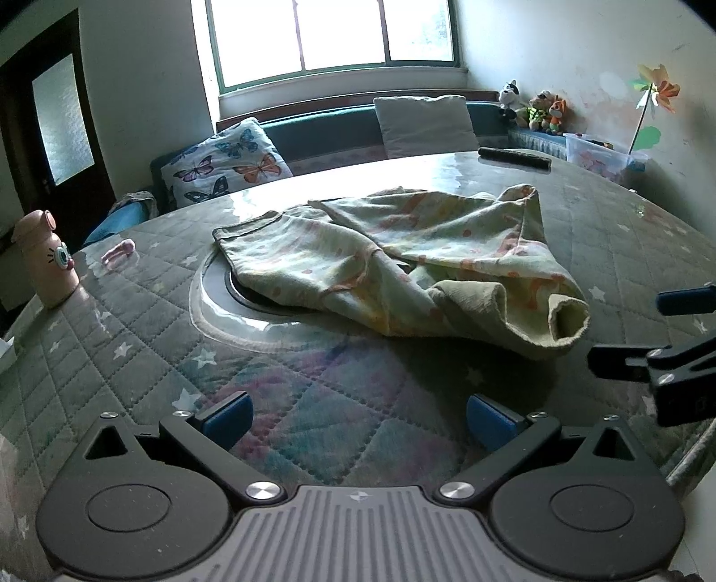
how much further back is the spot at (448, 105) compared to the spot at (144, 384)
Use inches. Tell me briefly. About 57.4 in further away.
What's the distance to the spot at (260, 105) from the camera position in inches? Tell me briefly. About 82.6 in from the camera.
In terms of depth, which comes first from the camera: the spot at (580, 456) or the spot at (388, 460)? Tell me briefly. The spot at (580, 456), it seems.
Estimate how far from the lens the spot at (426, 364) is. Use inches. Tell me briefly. Close to 8.5 in.
